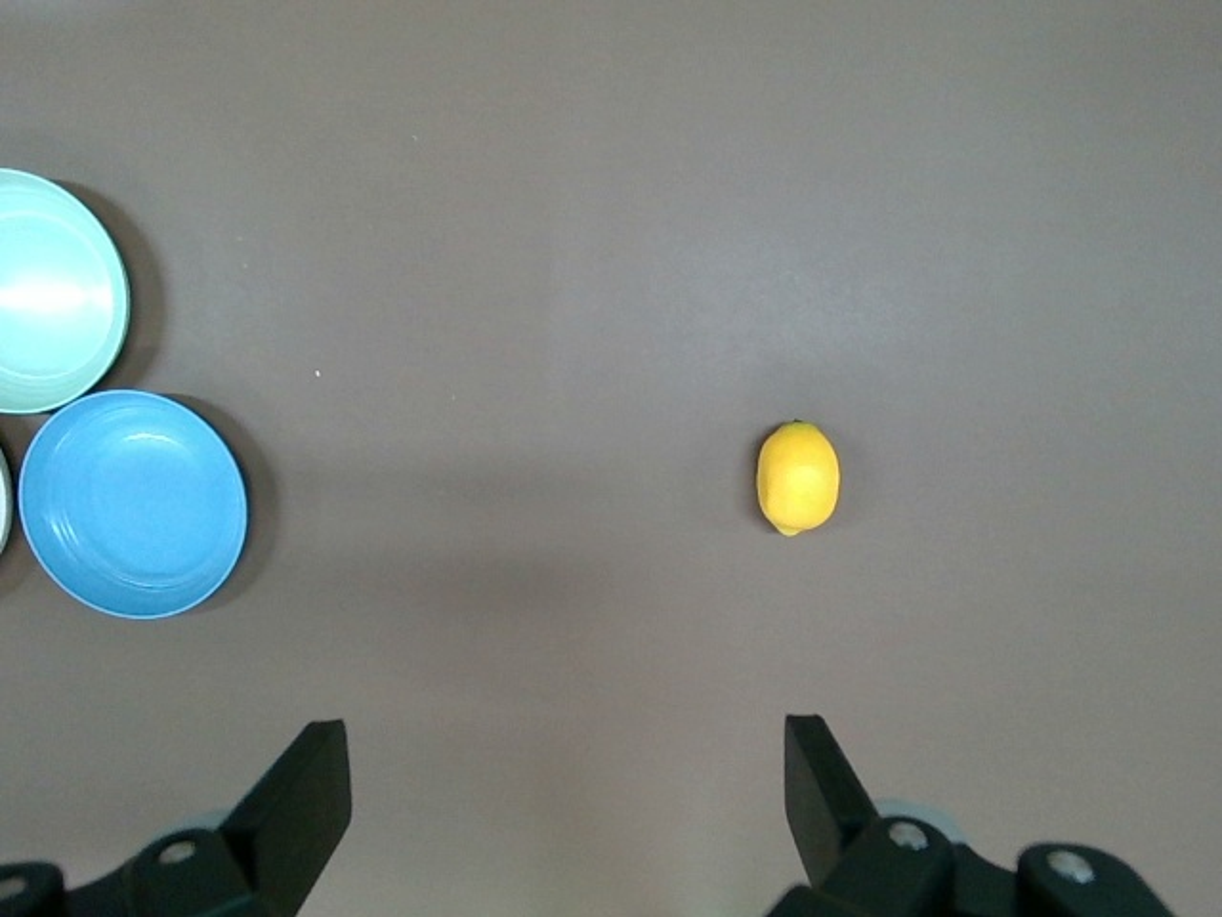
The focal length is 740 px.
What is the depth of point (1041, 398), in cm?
60.2
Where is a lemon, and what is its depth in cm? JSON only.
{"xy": [799, 469], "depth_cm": 56.4}
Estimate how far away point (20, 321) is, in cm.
61.8
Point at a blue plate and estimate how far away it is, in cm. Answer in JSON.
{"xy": [128, 491], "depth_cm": 63.3}
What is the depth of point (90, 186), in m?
0.611
